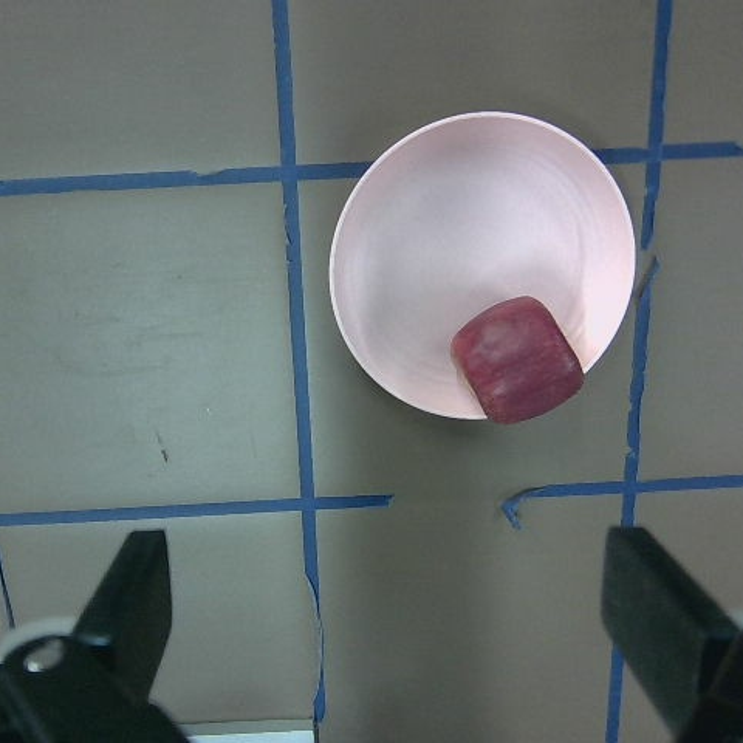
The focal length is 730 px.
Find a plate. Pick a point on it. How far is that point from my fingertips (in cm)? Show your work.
Where the fingertips would meet: at (385, 544), depth ≈ 15.9 cm
Plate: at (486, 208), depth ≈ 47.6 cm
Forward = object depth - fingertip depth = 47.6 - 15.9 = 31.7 cm
Right of the fingertips ≈ 8.9 cm
Down from the fingertips ≈ -14.4 cm
Total distance = √(forward² + right² + down²) = √(31.7² + 8.9² + (-14.4)²) = 35.9 cm
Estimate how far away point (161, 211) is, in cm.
47.6
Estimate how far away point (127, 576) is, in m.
0.122
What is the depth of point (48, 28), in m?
0.446
